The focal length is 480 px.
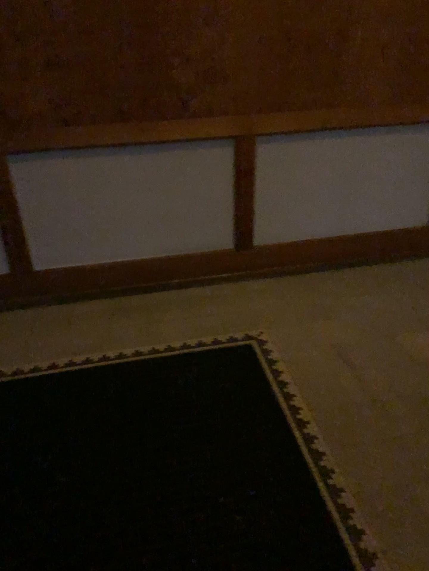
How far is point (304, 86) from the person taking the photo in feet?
8.08

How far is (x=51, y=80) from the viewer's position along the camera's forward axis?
2.22 m

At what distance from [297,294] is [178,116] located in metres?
1.19

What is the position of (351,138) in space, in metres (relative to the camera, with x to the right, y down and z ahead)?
(0.77, -0.79, 2.67)

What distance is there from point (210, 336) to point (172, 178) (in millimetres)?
882

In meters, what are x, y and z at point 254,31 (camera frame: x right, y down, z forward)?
(0.20, -1.19, 2.29)

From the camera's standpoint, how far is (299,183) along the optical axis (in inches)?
108

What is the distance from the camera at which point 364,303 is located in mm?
2689

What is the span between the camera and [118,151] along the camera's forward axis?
246 cm

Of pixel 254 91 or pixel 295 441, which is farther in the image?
pixel 254 91

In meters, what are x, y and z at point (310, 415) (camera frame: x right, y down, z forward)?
(0.40, 0.56, 1.96)

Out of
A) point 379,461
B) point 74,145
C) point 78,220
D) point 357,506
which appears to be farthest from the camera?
point 78,220

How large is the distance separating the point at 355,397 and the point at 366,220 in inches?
51.3

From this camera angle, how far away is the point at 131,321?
8.48 feet

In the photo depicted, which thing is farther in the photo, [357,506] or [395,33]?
[395,33]

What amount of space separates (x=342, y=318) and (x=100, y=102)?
165 centimetres

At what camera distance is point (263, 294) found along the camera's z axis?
2.79 metres

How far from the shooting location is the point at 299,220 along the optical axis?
2871 mm

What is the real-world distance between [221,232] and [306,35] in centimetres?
111

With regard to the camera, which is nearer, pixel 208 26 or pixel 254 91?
pixel 208 26

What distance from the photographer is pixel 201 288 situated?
287 centimetres

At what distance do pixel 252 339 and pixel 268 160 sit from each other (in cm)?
100

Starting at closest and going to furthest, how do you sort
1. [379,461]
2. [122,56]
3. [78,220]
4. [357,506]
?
[357,506]
[379,461]
[122,56]
[78,220]
